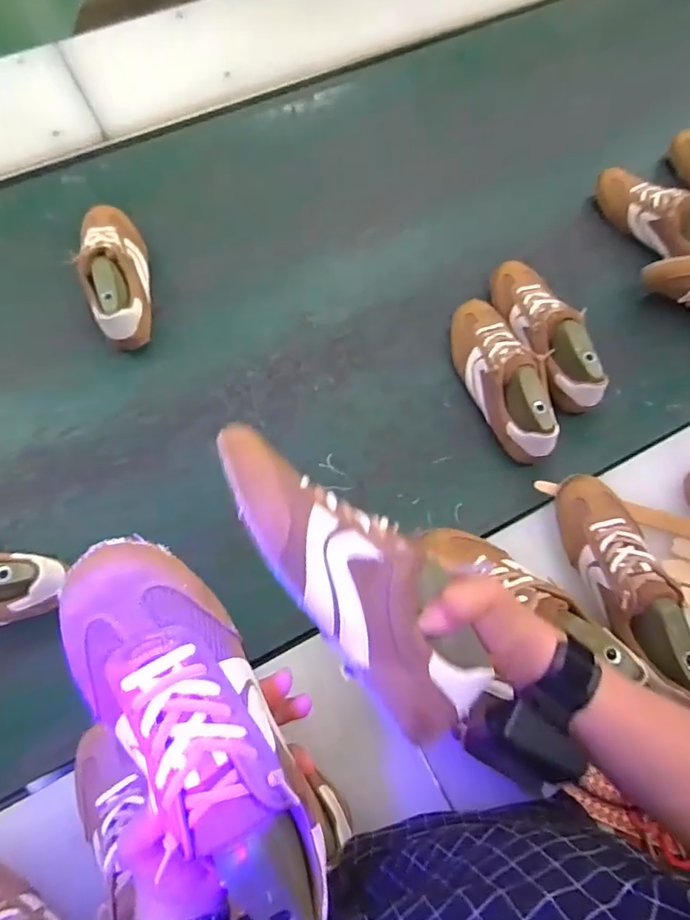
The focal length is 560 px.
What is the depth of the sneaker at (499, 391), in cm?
75.2
